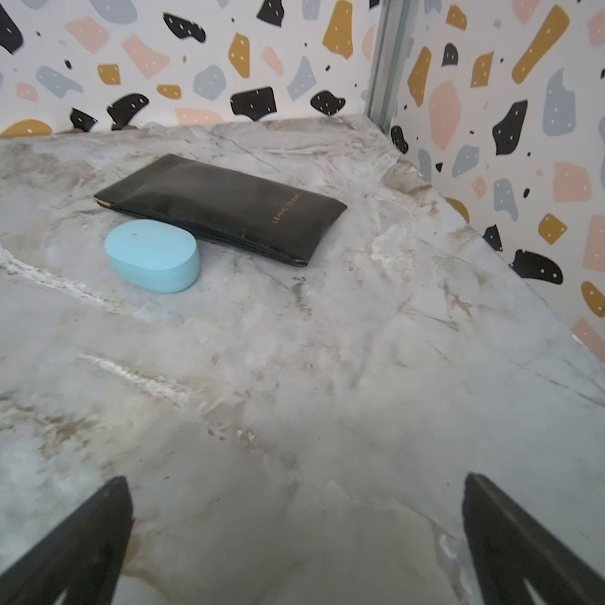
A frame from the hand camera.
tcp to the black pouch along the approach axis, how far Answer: about 179 mm
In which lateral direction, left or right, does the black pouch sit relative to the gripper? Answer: left
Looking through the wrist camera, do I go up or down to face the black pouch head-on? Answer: up
